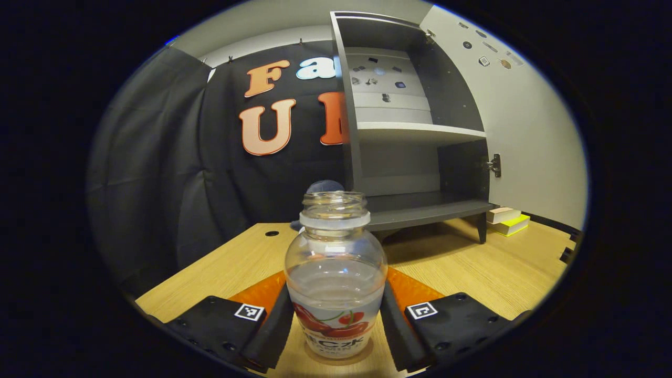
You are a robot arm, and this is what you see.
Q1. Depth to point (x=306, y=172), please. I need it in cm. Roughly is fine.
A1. It's about 80 cm away.

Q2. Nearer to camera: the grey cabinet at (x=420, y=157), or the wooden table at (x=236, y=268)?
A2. The wooden table is closer.

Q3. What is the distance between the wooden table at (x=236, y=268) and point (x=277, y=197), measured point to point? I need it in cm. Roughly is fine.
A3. Around 51 cm.

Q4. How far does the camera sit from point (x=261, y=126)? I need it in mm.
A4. That's 761 mm.

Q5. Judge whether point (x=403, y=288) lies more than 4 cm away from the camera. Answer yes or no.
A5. Yes

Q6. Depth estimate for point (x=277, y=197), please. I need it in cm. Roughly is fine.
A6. Close to 82 cm.

